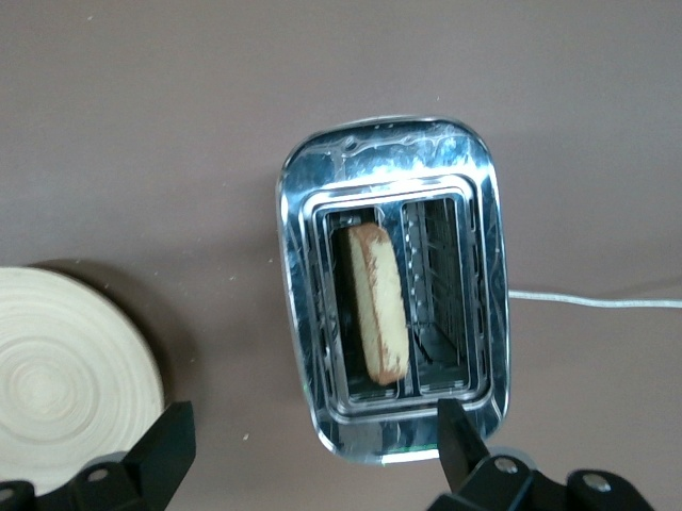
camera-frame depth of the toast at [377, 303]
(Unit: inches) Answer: That's 10.0 in.
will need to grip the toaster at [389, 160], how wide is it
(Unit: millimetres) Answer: 154 mm
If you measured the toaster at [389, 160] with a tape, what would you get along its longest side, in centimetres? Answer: Approximately 24.6 cm.
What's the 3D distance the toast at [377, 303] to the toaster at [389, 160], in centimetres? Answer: roughly 9.5 cm
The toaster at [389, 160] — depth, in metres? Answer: Roughly 0.272 m from the viewpoint.
